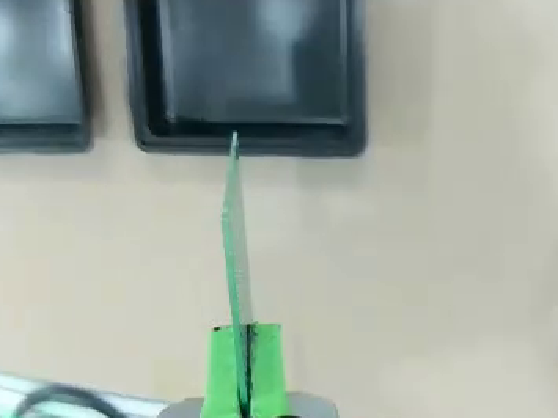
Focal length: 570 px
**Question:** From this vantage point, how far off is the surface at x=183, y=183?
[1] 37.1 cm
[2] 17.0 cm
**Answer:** 1

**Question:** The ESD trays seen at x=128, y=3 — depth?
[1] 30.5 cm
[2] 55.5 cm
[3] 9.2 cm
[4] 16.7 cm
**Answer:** 1

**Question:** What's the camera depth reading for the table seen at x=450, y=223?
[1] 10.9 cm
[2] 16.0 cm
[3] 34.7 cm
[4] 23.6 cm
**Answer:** 3

